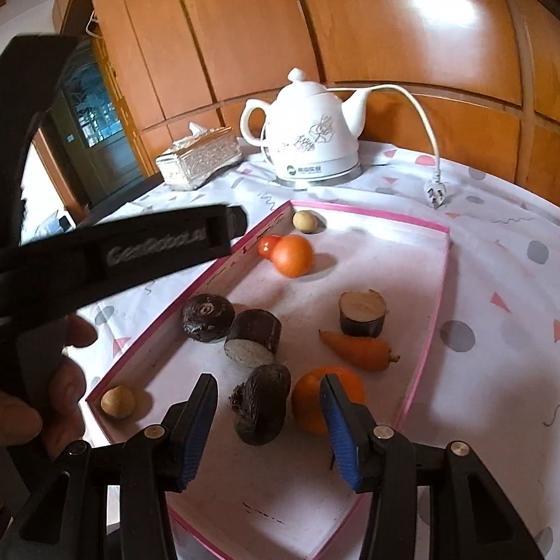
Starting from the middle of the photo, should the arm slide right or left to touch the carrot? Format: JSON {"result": "right"}
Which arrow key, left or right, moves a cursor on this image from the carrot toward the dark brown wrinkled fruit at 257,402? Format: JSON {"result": "left"}
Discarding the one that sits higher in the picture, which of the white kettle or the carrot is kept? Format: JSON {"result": "the carrot"}
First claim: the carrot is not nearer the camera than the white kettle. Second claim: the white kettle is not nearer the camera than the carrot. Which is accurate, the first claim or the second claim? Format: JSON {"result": "the second claim"}
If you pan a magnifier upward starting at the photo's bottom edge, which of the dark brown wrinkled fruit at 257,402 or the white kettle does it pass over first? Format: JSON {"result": "the dark brown wrinkled fruit"}
